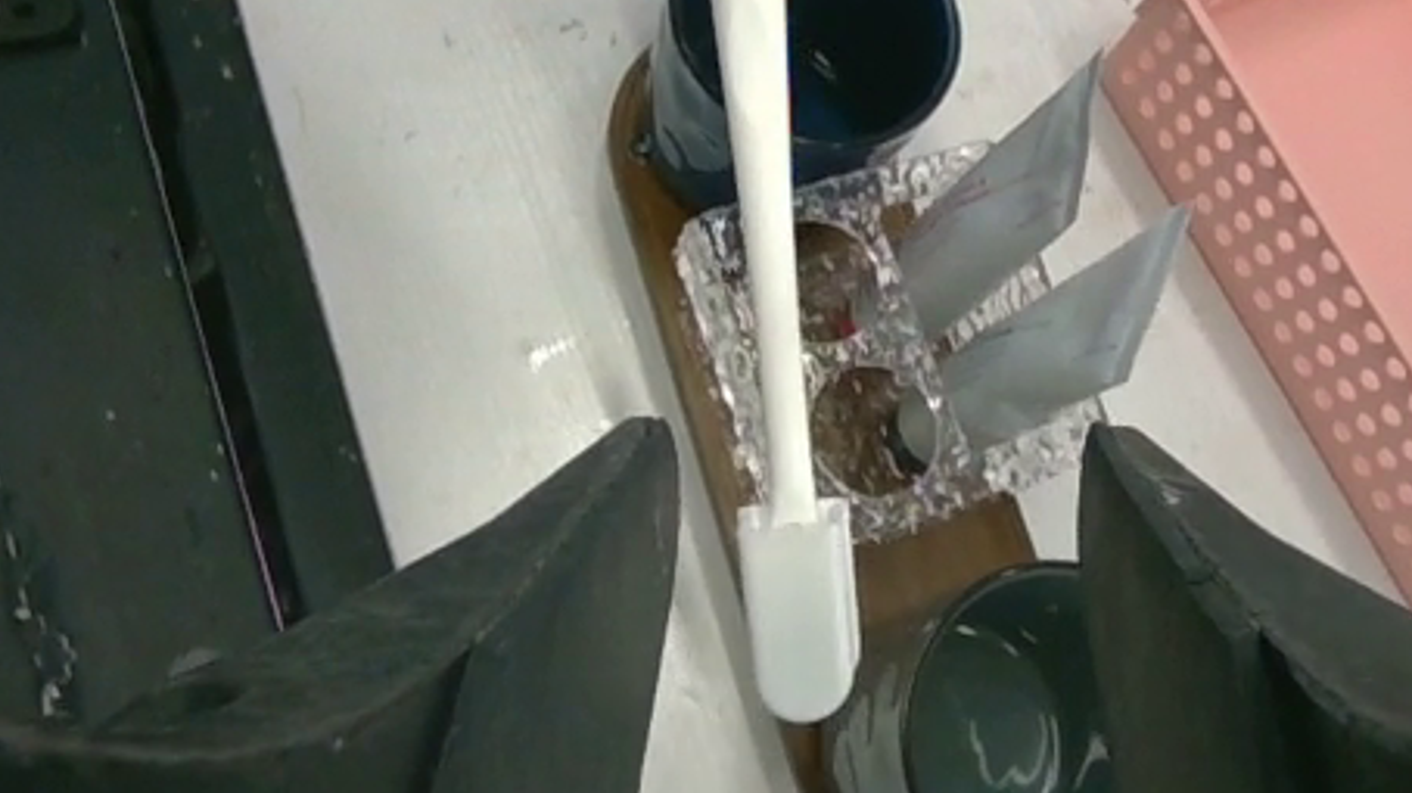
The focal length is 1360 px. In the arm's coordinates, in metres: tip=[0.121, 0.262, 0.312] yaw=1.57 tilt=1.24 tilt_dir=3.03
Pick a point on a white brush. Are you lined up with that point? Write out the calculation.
White brush: at (797, 561)
Going straight down, the gripper lands at: (805, 498)
Error right in the image ≈ 0.000 m
Error up in the image ≈ -0.008 m
Image right, in the arm's axes = (cos(yaw), sin(yaw)) = (cos(1.57), sin(1.57)) = (0.001, 1.000)
Image up, in the arm's axes = (-sin(yaw), cos(yaw)) = (-1.000, 0.001)
Move = error right × image right + error up × image up = 0.000 × (0.001, 1.000) + (-0.008) × (-1.000, 0.001) = (0.008, 0.000) m
Goal = tip + move = (0.121, 0.262) + (0.008, 0.000) = (0.129, 0.262) m
Distance to move = √(0.008² + 0.000²) = 0.008 m
Lined up (within 0.02 m)? 0.008 < 0.02, so yes
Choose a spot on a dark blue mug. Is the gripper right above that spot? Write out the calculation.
Dark blue mug: at (869, 10)
Going straight down, the gripper lands at: (805, 498)
Error right in the image ≈ 0.069 m
Error up in the image ≈ 0.205 m
Image right, in the arm's axes = (cos(yaw), sin(yaw)) = (cos(1.57), sin(1.57)) = (0.001, 1.000)
Image up, in the arm's axes = (-sin(yaw), cos(yaw)) = (-1.000, 0.001)
Move = error right × image right + error up × image up = 0.069 × (0.001, 1.000) + 0.205 × (-1.000, 0.001) = (-0.205, 0.069) m
Goal = tip + move = (0.121, 0.262) + (-0.205, 0.069) = (-0.084, 0.331) m
Distance to move = √((-0.205)² + 0.069²) = 0.216 m
Lined up (within 0.02 m)? 0.216 ≥ 0.02, so no
